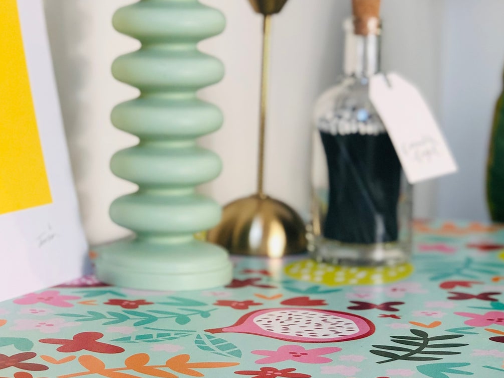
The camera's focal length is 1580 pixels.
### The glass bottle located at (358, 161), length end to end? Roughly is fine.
6 inches

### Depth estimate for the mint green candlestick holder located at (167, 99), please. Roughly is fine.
32 inches

